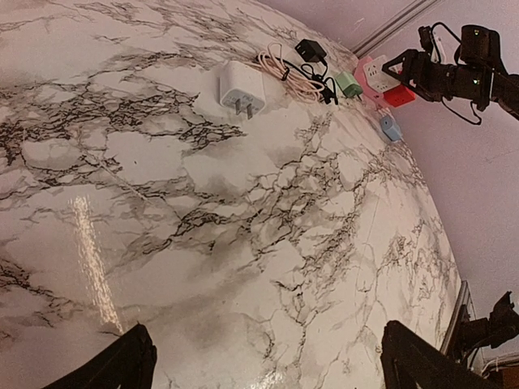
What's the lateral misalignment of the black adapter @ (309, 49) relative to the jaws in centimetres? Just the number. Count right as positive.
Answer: 7.1
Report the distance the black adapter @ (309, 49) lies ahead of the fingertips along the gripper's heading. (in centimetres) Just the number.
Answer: 40.7
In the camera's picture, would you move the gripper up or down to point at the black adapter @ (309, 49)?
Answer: up
